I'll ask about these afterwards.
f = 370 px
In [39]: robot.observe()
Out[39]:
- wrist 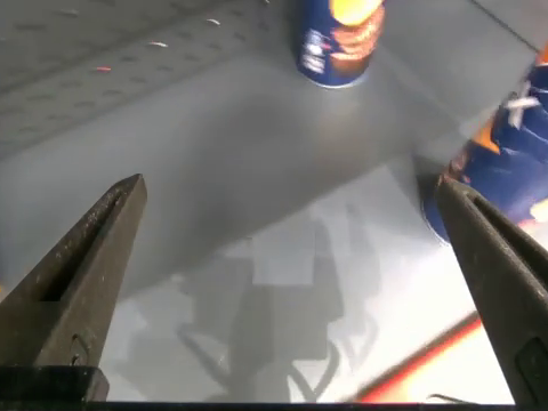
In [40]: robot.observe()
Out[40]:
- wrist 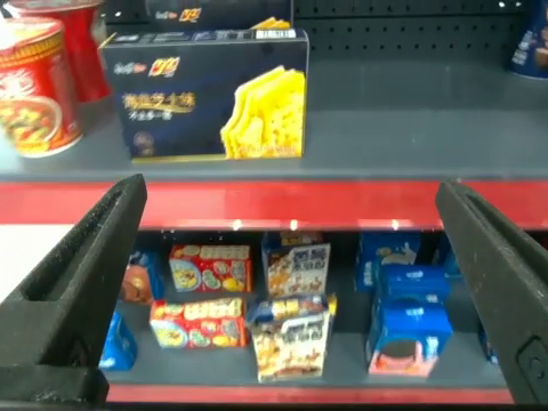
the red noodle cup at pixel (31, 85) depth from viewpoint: 31.0 cm
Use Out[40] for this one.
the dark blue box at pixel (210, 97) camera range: 30.4 cm
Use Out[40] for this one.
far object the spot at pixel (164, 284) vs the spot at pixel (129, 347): The spot at pixel (164, 284)
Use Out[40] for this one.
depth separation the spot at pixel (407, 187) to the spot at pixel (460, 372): 27.9 cm
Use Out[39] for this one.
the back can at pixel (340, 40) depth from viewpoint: 28.4 cm
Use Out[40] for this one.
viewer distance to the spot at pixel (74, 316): 7.4 cm
